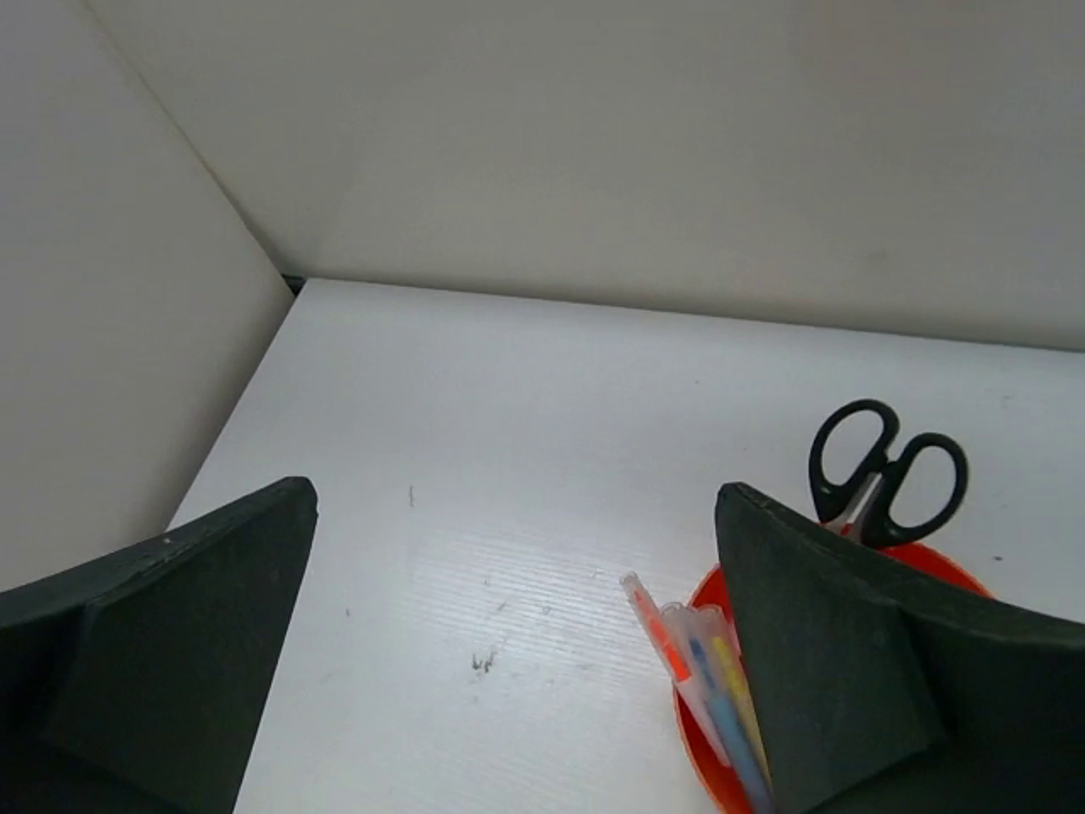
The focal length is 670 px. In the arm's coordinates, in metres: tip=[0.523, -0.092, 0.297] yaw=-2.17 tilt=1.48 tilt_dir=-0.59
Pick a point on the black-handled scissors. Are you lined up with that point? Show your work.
Black-handled scissors: at (868, 492)
Going straight down, the gripper lands at: (621, 717)
Error right in the image ≈ 0.126 m
Error up in the image ≈ 0.069 m
Image right, in the arm's axes = (cos(yaw), sin(yaw)) = (cos(-2.17), sin(-2.17)) = (-0.564, -0.826)
Image up, in the arm's axes = (-sin(yaw), cos(yaw)) = (0.826, -0.564)
Move = error right × image right + error up × image up = 0.126 × (-0.564, -0.826) + 0.069 × (0.826, -0.564) = (-0.014, -0.143) m
Target = tip + move = (0.523, -0.092) + (-0.014, -0.143) = (0.509, -0.235) m
Length of the move = √((-0.014)² + (-0.143)²) = 0.144 m
Lined up (within 0.02 m)? 0.144 ≥ 0.02, so no
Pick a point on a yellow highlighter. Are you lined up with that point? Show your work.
Yellow highlighter: at (714, 619)
Going straight down, the gripper lands at: (621, 717)
Error right in the image ≈ 0.051 m
Error up in the image ≈ 0.019 m
Image right, in the arm's axes = (cos(yaw), sin(yaw)) = (cos(-2.17), sin(-2.17)) = (-0.564, -0.826)
Image up, in the arm's axes = (-sin(yaw), cos(yaw)) = (0.826, -0.564)
Move = error right × image right + error up × image up = 0.051 × (-0.564, -0.826) + 0.019 × (0.826, -0.564) = (-0.013, -0.053) m
Target = tip + move = (0.523, -0.092) + (-0.013, -0.053) = (0.510, -0.145) m
Length of the move = √((-0.013)² + (-0.053)²) = 0.055 m
Lined up (within 0.02 m)? 0.055 ≥ 0.02, so no
